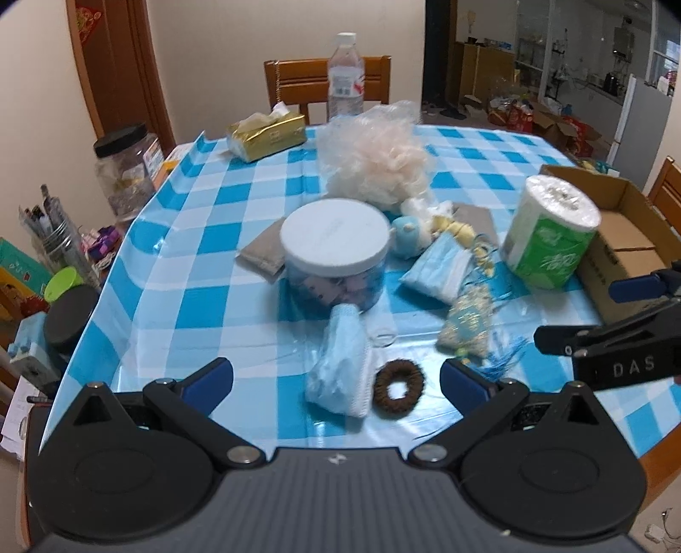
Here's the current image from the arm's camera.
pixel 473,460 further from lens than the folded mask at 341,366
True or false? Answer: false
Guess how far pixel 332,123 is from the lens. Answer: 0.349 metres
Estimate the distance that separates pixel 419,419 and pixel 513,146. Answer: 0.668 metres
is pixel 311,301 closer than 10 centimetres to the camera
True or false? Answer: false
